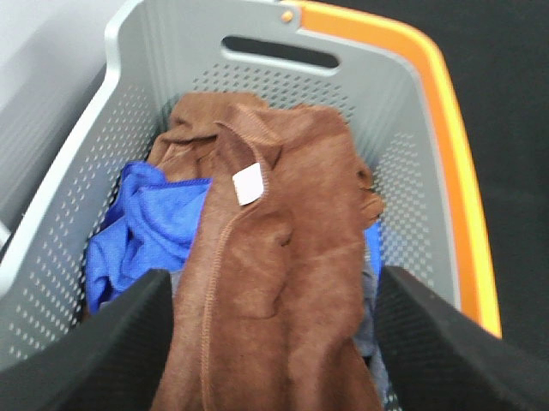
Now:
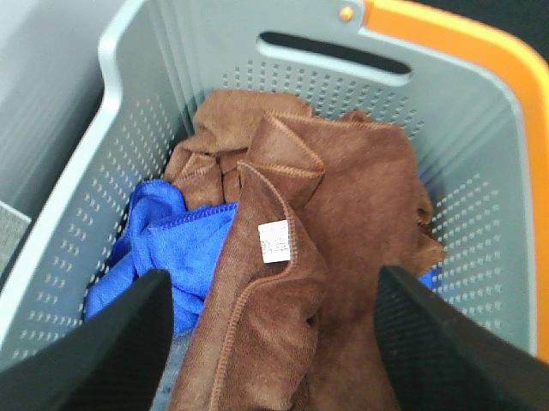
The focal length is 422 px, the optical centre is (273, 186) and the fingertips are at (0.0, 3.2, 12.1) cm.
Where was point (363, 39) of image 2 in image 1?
[300, 37]
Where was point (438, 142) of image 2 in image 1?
[368, 122]
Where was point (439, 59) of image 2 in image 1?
[357, 48]
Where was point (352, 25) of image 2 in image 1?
[291, 26]
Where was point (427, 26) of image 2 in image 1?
[345, 21]
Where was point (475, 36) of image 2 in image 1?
[379, 26]
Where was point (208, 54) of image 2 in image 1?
[182, 60]
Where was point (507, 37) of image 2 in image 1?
[400, 24]
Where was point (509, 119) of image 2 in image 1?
[411, 85]
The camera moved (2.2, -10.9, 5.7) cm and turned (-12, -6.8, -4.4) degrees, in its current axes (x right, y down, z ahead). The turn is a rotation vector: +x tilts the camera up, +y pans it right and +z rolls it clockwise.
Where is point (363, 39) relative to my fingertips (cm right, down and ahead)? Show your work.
In image 1: (300, 37)
Lens distortion: small
With the camera's turn undone = (300, 37) rotated by (12, 6.8, 4.4) degrees = (373, -71)
Parallax in y = -71 - 39 = -110 px
Pixels from centre = -71 - 186 = -257 px
Depth = (focal length × move down - pixels from centre × move ahead) / parallax = (422 × (-10.9) - (-257) × 5.7) / (-110) = (-4599.8 - (-1464.9)) / (-110) = -3134.9 / (-110) = 28.5 cm
Right of the camera = (x - centre x) × depth / focal length = (363 - 273) × 28.5 / 422 = 6.1 cm
Down from the camera = (y - centre y) × depth / focal length = (39 - 186) × 28.5 / 422 = -9.9 cm
Offset = (right, down, depth) - fingertips = (6.1, -9.9, 28.5) - (0.0, 3.2, 12.1) = (6.1, -13.1, 16.4) cm
Between the fingers? no
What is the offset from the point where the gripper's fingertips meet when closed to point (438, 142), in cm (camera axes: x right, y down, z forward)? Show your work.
In image 1: (368, 122)
Lens distortion: small
With the camera's turn undone = (368, 122) rotated by (12, 6.8, 4.4) degrees = (438, 33)
Parallax in y = 33 - 142 = -109 px
Pixels from centre = 33 - 186 = -153 px
Depth = (focal length × move down - pixels from centre × move ahead) / parallax = (422 × (-10.9) - (-153) × 5.7) / (-109) = (-4599.8 - (-872.1)) / (-109) = -3727.7 / (-109) = 34.2 cm
Right of the camera = (x - centre x) × depth / focal length = (438 - 273) × 34.2 / 422 = 13.4 cm
Down from the camera = (y - centre y) × depth / focal length = (142 - 186) × 34.2 / 422 = -3.6 cm
Offset = (right, down, depth) - fingertips = (13.4, -3.6, 34.2) - (0.0, 3.2, 12.1) = (13.4, -6.8, 22.1) cm
Between the fingers? no
